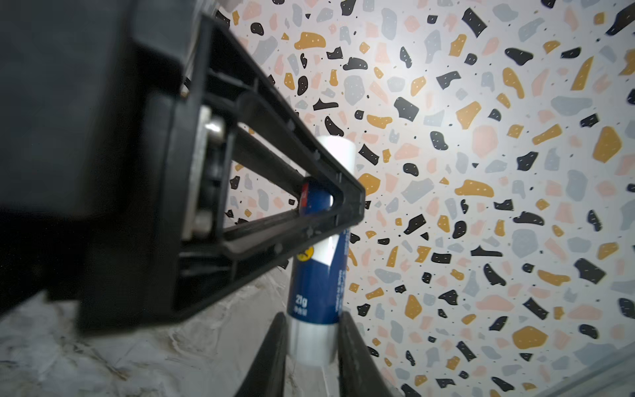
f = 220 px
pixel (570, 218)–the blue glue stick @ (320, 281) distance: 65 cm
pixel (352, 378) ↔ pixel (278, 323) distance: 3 cm
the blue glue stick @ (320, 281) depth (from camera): 9 cm
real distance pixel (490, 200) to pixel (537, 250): 14 cm
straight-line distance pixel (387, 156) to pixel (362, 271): 29 cm
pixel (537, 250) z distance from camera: 48 cm
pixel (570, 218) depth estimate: 46 cm
